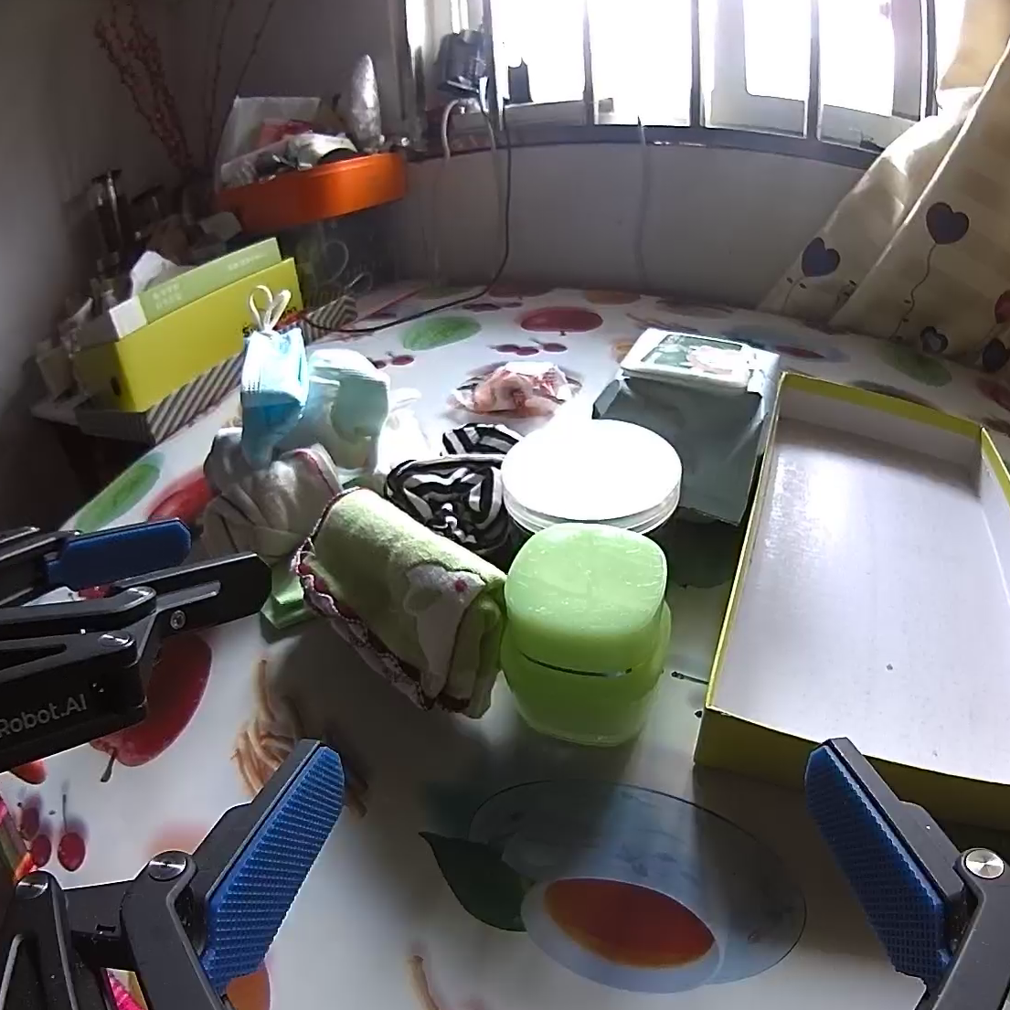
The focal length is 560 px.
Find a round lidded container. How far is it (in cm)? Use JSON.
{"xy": [591, 474], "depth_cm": 20.9}
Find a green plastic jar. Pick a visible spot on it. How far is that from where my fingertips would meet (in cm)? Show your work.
Where the fingertips would meet: at (576, 738), depth ≈ 12.9 cm
Green plastic jar: at (587, 639), depth ≈ 15.5 cm
Forward = object depth - fingertip depth = 15.5 - 12.9 = 2.6 cm
Right of the fingertips ≈ 0.3 cm
Down from the fingertips ≈ -2.1 cm
Total distance = √(forward² + right² + down²) = √(2.6² + 0.3² + (-2.1)²) = 3.4 cm
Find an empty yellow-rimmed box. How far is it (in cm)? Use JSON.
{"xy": [893, 593], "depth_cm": 23.6}
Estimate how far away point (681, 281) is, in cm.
63.2
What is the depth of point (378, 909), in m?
0.148
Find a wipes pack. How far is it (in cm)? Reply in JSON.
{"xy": [684, 358], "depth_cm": 27.1}
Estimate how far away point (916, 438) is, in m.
0.328
